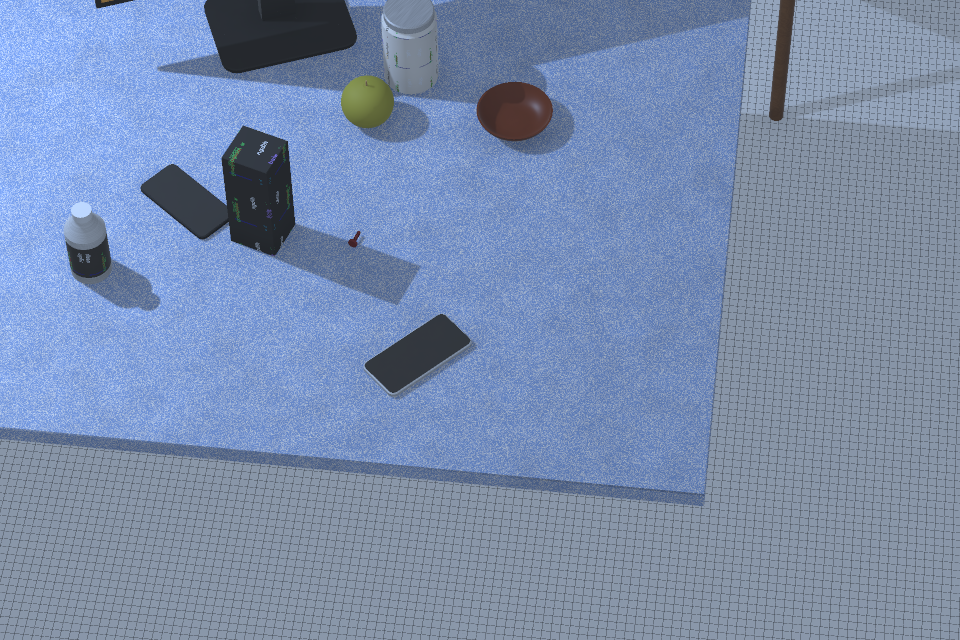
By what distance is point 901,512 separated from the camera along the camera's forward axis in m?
5.387

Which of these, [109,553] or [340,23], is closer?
[340,23]

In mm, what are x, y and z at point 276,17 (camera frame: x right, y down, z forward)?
(-325, -483, 4902)

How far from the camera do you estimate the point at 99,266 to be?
179.71 inches

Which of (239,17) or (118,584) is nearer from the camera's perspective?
(239,17)

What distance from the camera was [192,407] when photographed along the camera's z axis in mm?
4449

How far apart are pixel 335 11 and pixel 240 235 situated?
1.602ft

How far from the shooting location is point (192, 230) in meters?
4.641

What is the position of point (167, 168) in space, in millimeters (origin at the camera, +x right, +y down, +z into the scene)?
(-480, -233, 4715)

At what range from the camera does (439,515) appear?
17.692 feet

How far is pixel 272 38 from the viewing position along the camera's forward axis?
15.997 feet

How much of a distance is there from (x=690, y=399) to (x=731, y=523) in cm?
96.7

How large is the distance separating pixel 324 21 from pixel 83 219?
0.617 m

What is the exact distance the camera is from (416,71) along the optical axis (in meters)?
4.766

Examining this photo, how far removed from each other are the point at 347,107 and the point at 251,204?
0.279 m

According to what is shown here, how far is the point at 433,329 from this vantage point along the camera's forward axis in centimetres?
452.1

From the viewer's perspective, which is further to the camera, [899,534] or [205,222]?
[899,534]
